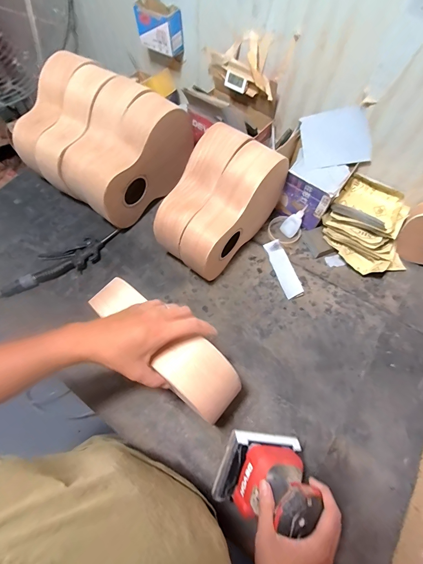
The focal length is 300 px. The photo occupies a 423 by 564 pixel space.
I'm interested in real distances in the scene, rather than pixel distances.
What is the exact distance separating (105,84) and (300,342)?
2.304ft

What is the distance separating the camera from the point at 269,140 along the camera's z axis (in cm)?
81.7

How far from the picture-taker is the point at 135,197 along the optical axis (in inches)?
27.93

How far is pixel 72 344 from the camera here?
35.8cm

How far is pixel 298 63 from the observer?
2.137ft

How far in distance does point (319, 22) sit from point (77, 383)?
0.836 metres

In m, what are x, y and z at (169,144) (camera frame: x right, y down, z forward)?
(-0.099, -0.324, 0.706)

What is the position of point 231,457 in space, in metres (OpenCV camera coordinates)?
(0.030, 0.269, 0.461)

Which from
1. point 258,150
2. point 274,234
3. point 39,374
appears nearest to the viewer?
point 39,374

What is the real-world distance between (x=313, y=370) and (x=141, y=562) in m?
0.504

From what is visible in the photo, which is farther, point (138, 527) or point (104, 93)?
point (104, 93)

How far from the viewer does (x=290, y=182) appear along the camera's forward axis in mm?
702

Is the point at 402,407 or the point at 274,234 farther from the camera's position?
the point at 274,234

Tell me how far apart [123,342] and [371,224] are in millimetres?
605

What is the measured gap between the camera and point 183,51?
777 millimetres

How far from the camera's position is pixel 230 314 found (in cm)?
68.2

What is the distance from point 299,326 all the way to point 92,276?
494 millimetres

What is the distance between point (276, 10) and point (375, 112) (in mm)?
286

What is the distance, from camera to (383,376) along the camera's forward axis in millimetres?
635

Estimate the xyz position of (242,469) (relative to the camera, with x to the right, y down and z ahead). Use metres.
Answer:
(0.046, 0.280, 0.449)

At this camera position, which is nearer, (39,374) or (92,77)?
(39,374)

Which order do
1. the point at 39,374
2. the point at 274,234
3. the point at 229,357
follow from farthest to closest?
the point at 274,234
the point at 229,357
the point at 39,374

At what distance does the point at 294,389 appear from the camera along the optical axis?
24.56 inches
